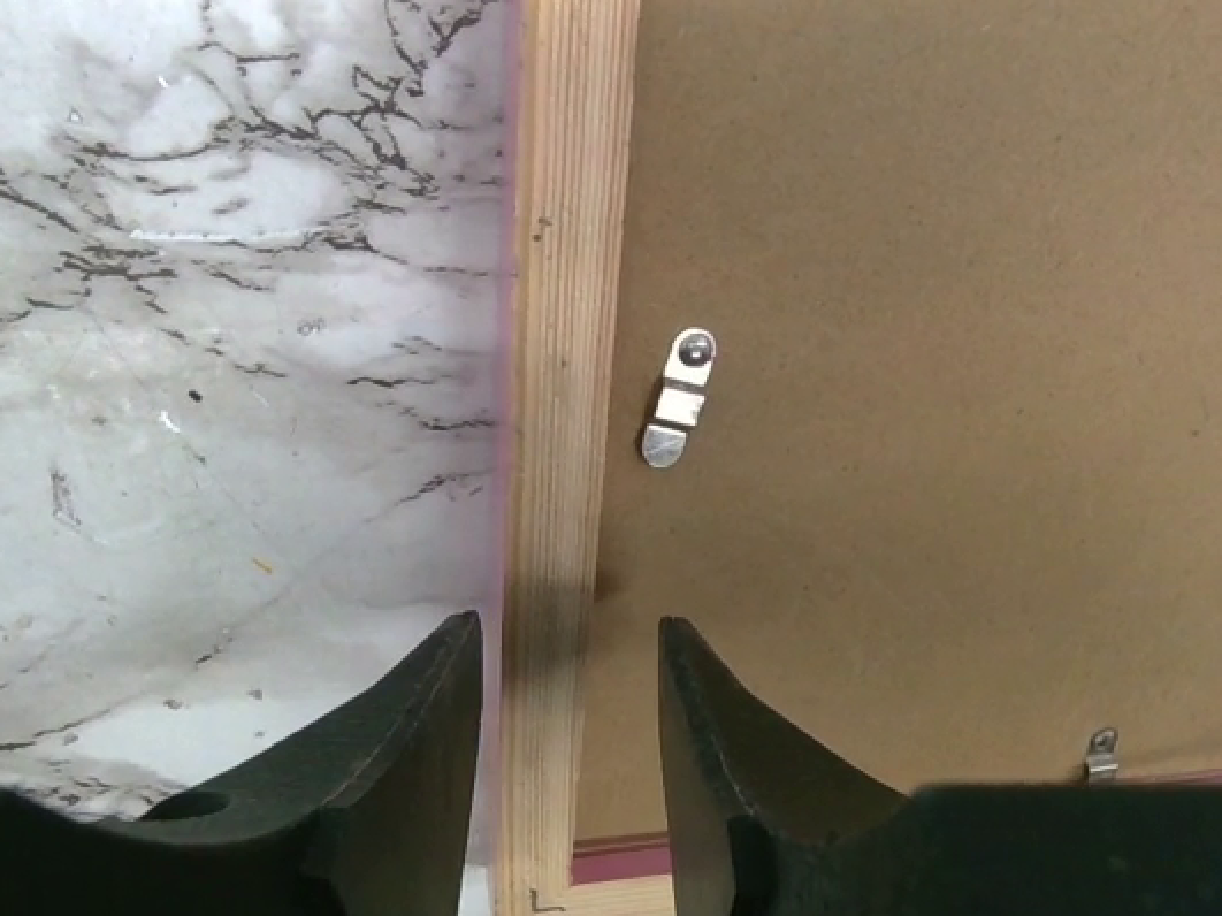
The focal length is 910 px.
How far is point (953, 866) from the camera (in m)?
0.034
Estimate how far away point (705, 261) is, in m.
0.141
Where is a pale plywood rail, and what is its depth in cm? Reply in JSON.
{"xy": [581, 3], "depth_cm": 11.3}
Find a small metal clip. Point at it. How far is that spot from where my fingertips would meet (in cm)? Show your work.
Where the fingertips would meet: at (569, 636), depth ≈ 14.9 cm
Small metal clip: at (691, 350), depth ≈ 14.7 cm
Forward = object depth − fingertip depth = 14.7 − 14.9 = -0.2 cm
Right of the fingertips ≈ 2.0 cm
Down from the fingertips ≈ -4.7 cm
Total distance = √(forward² + right² + down²) = √((-0.2)² + 2.0² + (-4.7)²) = 5.1 cm
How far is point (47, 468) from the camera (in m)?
0.143
